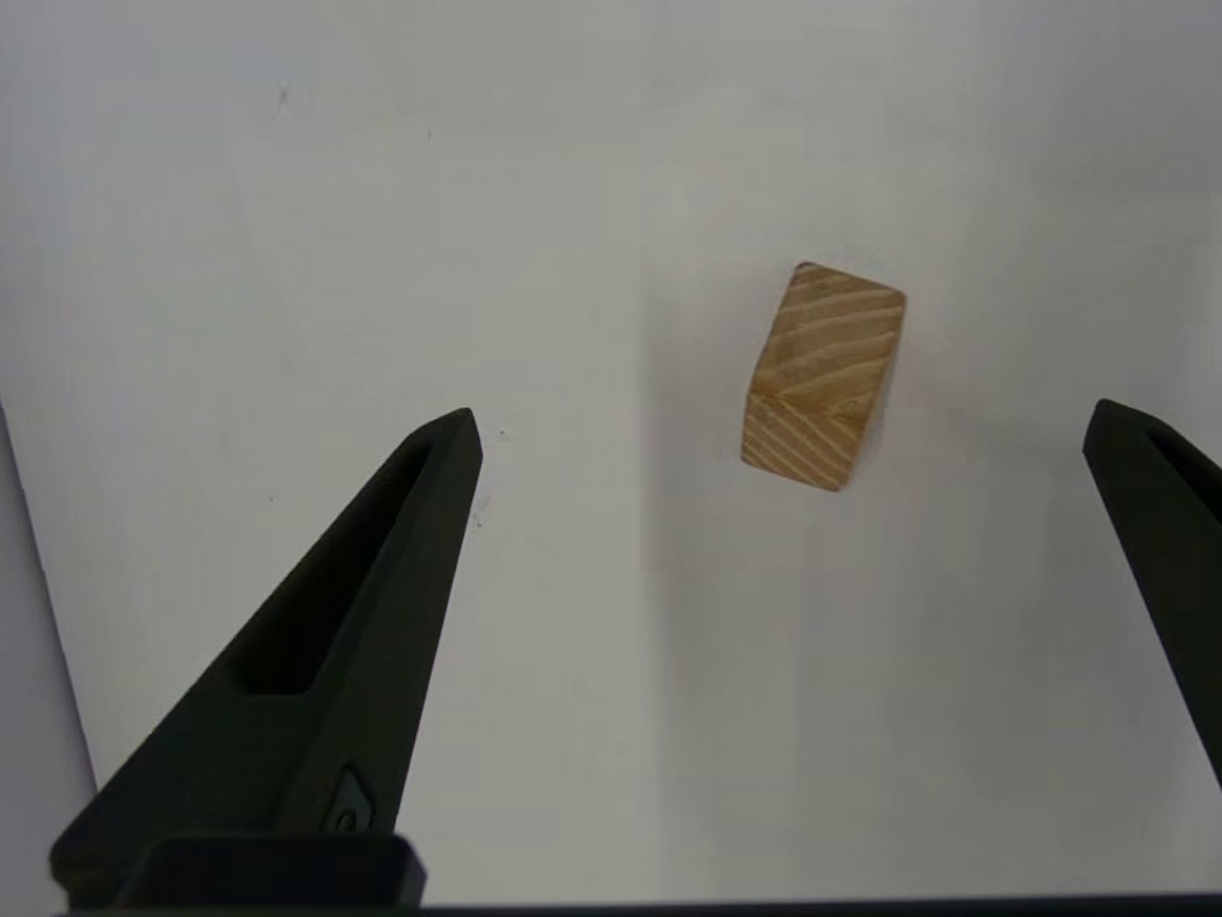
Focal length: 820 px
Find the distance between the small tan triangular block and the camera. No need to be exact.
17 cm

The small tan triangular block — real length? No need to be exact.
5 cm

Does the small tan triangular block measure wider than 1 cm across?
yes

